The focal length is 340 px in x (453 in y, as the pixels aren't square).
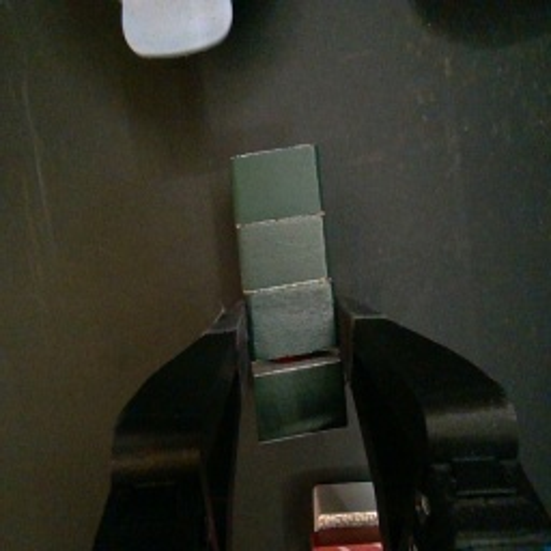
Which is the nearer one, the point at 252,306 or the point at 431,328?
the point at 252,306

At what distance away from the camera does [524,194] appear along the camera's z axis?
0.545 feet

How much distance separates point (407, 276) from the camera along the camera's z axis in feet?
0.547

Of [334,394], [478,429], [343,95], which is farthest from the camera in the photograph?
[343,95]

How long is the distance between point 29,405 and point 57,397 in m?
0.015

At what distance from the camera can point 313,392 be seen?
0.379ft

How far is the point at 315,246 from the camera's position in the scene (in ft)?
0.386

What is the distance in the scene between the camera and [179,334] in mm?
169

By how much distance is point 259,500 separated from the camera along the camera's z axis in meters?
0.169

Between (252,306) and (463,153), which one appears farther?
(463,153)

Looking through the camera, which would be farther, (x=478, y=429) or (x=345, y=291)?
(x=345, y=291)

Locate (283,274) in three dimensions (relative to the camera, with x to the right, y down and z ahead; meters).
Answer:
(0.002, 0.000, 0.118)

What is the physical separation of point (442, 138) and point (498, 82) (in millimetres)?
35

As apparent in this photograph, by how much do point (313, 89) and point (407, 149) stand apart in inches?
2.03

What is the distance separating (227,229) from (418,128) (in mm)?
101

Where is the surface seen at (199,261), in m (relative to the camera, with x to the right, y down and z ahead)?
(-0.039, -0.005, 0.168)

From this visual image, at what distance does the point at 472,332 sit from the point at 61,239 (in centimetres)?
20.9

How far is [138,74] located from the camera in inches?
6.52

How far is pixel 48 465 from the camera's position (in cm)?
17.1

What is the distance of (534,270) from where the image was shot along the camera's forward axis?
6.56 inches

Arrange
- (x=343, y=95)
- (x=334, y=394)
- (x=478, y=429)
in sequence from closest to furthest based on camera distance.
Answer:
(x=478, y=429)
(x=334, y=394)
(x=343, y=95)

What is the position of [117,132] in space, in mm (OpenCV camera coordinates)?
(-79, -53, 167)

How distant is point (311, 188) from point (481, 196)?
0.101m
